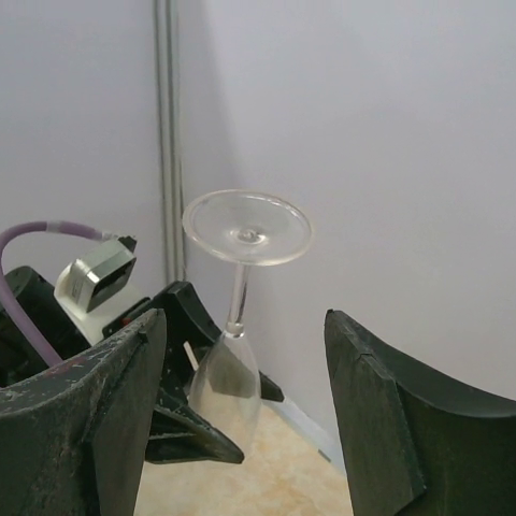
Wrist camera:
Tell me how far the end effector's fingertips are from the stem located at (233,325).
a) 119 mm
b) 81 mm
a
